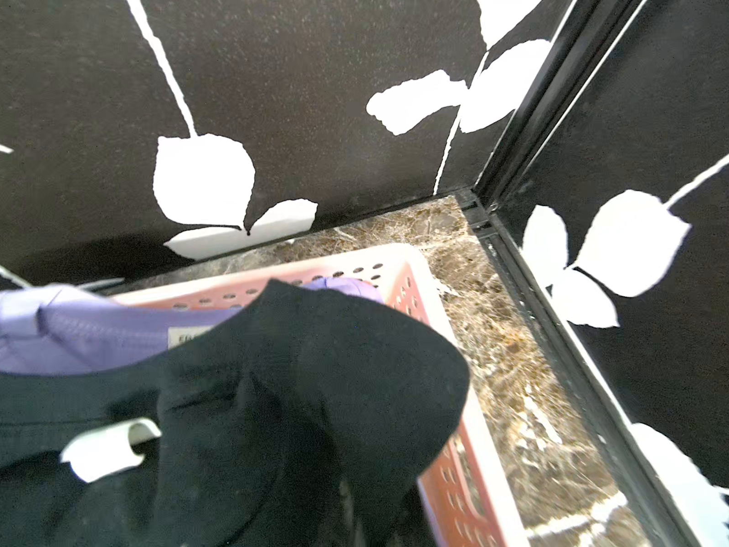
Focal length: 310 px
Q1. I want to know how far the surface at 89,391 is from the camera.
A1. about 13.7cm

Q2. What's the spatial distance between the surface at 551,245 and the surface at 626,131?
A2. about 12.1cm

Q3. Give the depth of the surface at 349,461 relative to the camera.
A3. about 10.0cm

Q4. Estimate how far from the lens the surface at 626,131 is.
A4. about 24.5cm

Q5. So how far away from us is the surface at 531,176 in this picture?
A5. about 34.0cm

